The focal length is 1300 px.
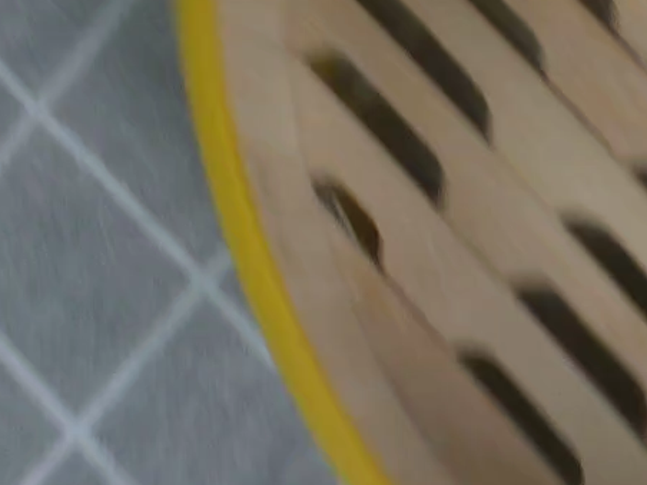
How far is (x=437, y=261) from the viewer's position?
230mm

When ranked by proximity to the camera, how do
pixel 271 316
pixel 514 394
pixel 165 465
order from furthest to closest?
pixel 165 465 → pixel 514 394 → pixel 271 316

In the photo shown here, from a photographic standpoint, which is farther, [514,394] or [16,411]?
[16,411]

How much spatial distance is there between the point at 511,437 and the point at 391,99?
64 mm

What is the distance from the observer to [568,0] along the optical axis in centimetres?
22.6

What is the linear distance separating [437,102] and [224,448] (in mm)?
87

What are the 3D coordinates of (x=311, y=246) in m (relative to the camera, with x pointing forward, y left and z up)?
(0.229, 0.002, -0.001)

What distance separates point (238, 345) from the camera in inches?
10.62

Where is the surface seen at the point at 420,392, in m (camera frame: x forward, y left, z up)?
(0.226, -0.017, -0.026)

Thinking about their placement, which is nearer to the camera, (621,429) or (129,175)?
(621,429)

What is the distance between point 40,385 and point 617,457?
127mm

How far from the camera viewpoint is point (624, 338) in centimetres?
21.9

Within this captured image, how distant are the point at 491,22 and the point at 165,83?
79 millimetres

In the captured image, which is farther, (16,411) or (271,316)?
(16,411)

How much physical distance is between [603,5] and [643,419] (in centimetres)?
7.3

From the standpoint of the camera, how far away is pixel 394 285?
23.1cm

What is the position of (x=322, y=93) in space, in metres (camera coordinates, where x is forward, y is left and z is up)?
(0.238, 0.000, 0.027)

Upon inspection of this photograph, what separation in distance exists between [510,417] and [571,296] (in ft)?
0.077

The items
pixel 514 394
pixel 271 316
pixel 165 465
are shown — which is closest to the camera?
pixel 271 316

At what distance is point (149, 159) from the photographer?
0.915ft

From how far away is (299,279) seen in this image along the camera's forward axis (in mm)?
215

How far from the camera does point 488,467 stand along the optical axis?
0.726ft

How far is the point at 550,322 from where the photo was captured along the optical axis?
0.733ft
